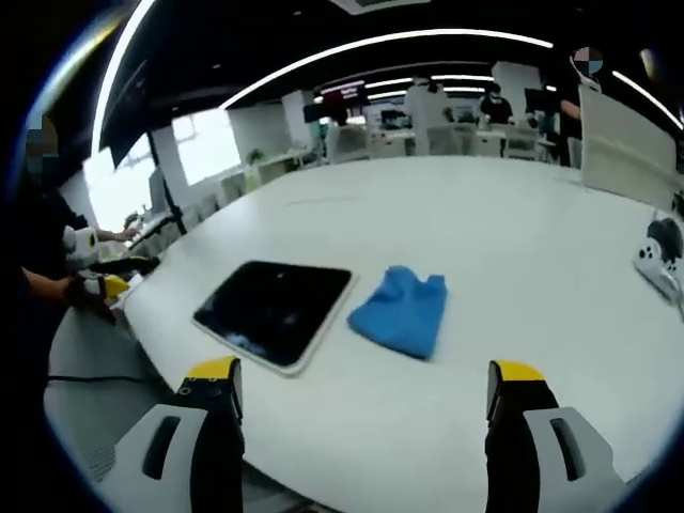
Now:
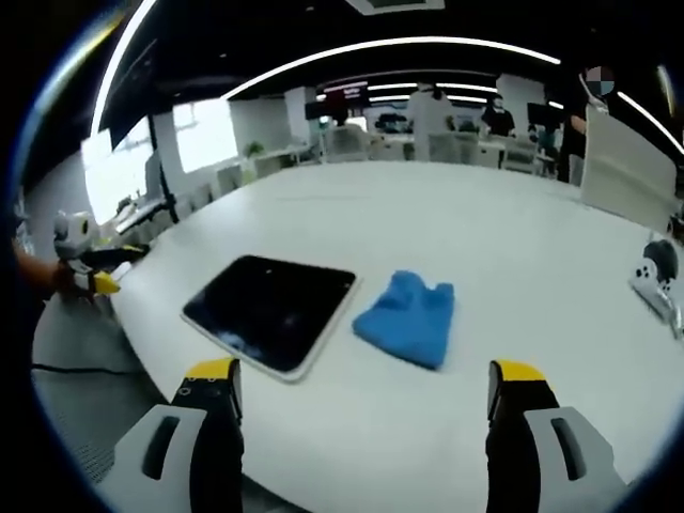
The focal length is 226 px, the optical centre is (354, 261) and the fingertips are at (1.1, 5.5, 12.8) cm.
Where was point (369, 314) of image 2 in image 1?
[363, 309]
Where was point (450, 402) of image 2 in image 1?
[442, 391]
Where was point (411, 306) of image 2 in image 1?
[403, 299]
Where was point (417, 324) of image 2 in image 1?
[409, 316]
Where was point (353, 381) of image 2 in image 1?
[348, 372]
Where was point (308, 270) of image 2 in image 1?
[307, 271]
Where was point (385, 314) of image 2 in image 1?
[378, 308]
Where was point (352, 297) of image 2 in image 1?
[348, 294]
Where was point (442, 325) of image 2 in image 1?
[434, 316]
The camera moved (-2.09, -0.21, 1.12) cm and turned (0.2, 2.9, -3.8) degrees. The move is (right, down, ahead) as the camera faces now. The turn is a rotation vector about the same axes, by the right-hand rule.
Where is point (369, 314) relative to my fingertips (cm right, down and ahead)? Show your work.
In image 1: (363, 309)
Lens distortion: small
Without the rotation = (363, 309) rotated by (-0.2, -2.9, 3.8) degrees = (348, 310)
Disparity in x = 348 - 369 = -21 px
Pixels from centre = 348 - 354 = -6 px
Depth = (focal length * move right - pixels from centre * move ahead) / disparity = (226 * (-2.09) - (-6) * 1.12) / (-21) = (-472.34 - (-6.72)) / (-21) = -465.62 / (-21) = 22.2 cm
Right of the camera = (x - centre x) * depth / focal length = (369 - 354) * 22.2 / 226 = 1.5 cm
Down from the camera = (y - centre y) * depth / focal length = (314 - 261) * 22.2 / 226 = 5.2 cm
From the fingertips = (right, down, depth) - fingertips = (1.5, 5.2, 22.2) - (1.1, 5.5, 12.8) = (0.4, -0.3, 9.4) cm
Would closing now pinch that exact spot? no
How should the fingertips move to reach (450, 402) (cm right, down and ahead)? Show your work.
In image 1: (442, 391)
Lens distortion: too large to triangulate
Estimated depth ~ 14.4 cm
Right of the camera ~ 7.7 cm
Down from the camera ~ 11.4 cm
From the fingertips = (right, down, depth) - fingertips = (7.7, 11.4, 14.4) - (1.1, 5.5, 12.8) = (6.6, 5.9, 1.6) cm
Would closing now pinch that exact spot? no
